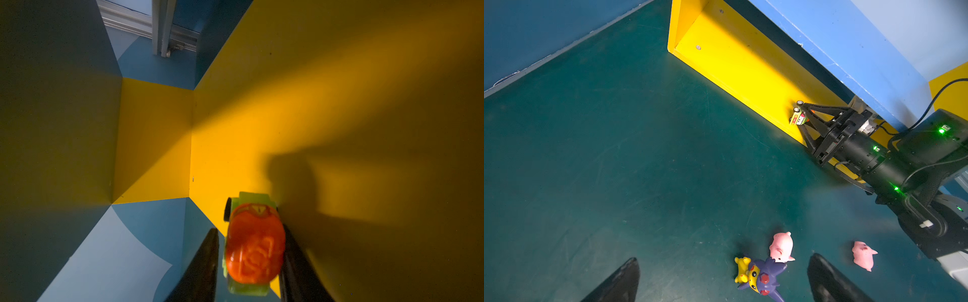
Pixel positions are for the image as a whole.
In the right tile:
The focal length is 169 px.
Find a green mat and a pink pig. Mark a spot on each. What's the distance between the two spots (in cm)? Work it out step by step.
Green mat: at (615, 157), depth ≈ 22.0 cm
Pink pig: at (781, 247), depth ≈ 25.6 cm
Offset across the image ≈ 26.0 cm
Depth offset = 25.6 - 22.0 = 3.6 cm
Total distance = √(offset across the image² + depth offset²) = √(26.0² + 3.6²) = 26.2 cm
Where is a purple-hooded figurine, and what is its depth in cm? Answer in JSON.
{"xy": [759, 277], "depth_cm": 20.4}
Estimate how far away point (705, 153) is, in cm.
27.0
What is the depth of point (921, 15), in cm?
34.2
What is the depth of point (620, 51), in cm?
25.7
